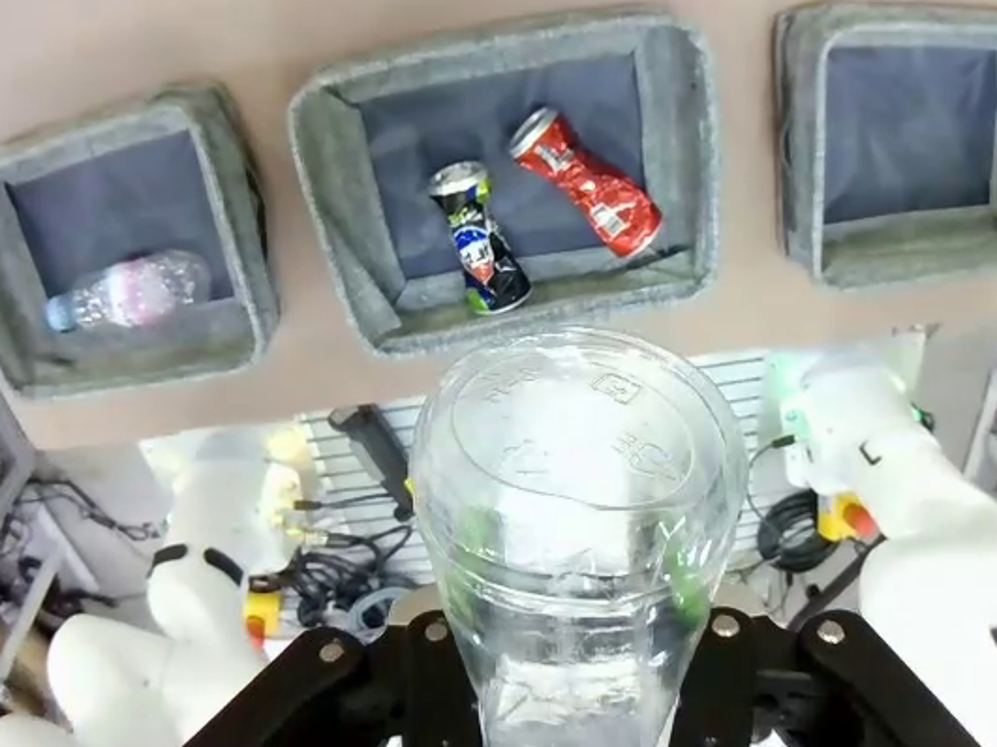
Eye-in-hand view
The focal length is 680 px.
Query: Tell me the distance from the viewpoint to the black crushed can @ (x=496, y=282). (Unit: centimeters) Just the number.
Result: 51.8
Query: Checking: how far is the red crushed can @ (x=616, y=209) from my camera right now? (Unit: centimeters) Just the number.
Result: 50.2
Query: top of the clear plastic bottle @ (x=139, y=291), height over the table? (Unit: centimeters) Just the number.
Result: 5.8
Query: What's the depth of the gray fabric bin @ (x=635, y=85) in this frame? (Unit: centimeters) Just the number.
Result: 48.7
